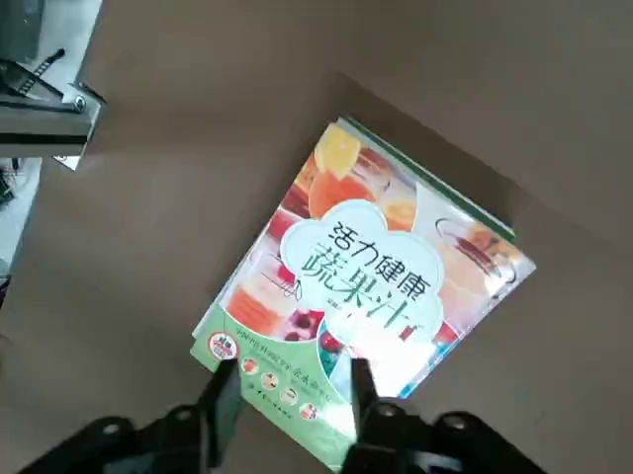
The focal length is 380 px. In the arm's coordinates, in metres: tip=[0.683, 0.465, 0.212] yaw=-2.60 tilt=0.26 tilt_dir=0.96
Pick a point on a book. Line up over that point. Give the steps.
Book: at (374, 264)
Going straight down, the gripper lands at: (353, 267)
Offset right in the image ≈ 0.016 m
Offset up in the image ≈ 0.003 m
Image right, in the arm's axes = (cos(yaw), sin(yaw)) = (cos(-2.60), sin(-2.60)) = (-0.857, -0.516)
Image up, in the arm's axes = (-sin(yaw), cos(yaw)) = (0.516, -0.857)
Move = offset right × image right + offset up × image up = 0.016 × (-0.857, -0.516) + 0.003 × (0.516, -0.857) = (-0.012, -0.011) m
Goal = tip + move = (0.683, 0.465) + (-0.012, -0.011) = (0.671, 0.454) m
Distance to move = √((-0.012)² + (-0.011)²) = 0.016 m
Lined up before moving (within 0.02 m)? 0.016 < 0.02, so yes
